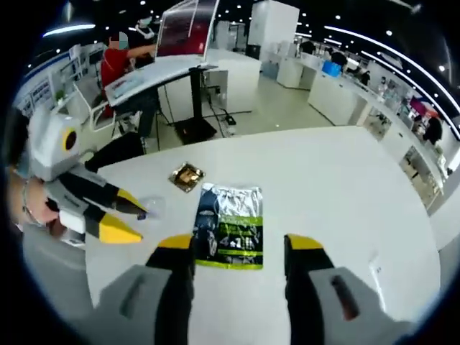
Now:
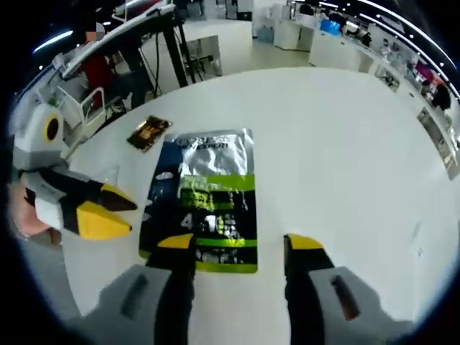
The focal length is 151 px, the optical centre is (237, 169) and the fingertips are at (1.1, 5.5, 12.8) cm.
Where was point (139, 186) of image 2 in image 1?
[185, 216]
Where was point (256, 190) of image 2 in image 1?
[263, 226]
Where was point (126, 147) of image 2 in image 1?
[169, 185]
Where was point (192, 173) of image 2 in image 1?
[225, 213]
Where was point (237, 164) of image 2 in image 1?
[252, 209]
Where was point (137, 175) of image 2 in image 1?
[183, 209]
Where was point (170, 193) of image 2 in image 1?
[212, 224]
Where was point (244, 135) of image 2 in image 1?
[256, 192]
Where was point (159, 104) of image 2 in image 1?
[191, 151]
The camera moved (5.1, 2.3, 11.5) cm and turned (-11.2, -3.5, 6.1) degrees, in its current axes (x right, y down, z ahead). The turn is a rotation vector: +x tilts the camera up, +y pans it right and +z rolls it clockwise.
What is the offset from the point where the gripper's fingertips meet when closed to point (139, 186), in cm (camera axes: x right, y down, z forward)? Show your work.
In image 1: (185, 216)
Lens distortion: too large to triangulate
Depth ≈ 15.8 cm
Right of the camera ≈ -12.3 cm
Down from the camera ≈ 2.1 cm
From the fingertips = (right, down, depth) - fingertips = (-12.3, 2.1, 15.8) - (1.1, 5.5, 12.8) = (-13.4, -3.4, 3.0) cm
Would closing now pinch that exact spot? no
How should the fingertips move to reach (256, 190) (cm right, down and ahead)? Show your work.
In image 1: (263, 226)
Lens distortion: too large to triangulate
Depth ≈ 15.1 cm
Right of the camera = (x - centre x) × depth / focal length = (256 - 237) × 15.1 / 151 = 1.9 cm
Down from the camera = (y - centre y) × depth / focal length = (190 - 169) × 15.1 / 151 = 2.1 cm
From the fingertips = (right, down, depth) - fingertips = (1.9, 2.1, 15.1) - (1.1, 5.5, 12.8) = (0.8, -3.4, 2.3) cm
Would closing now pinch that exact spot? no
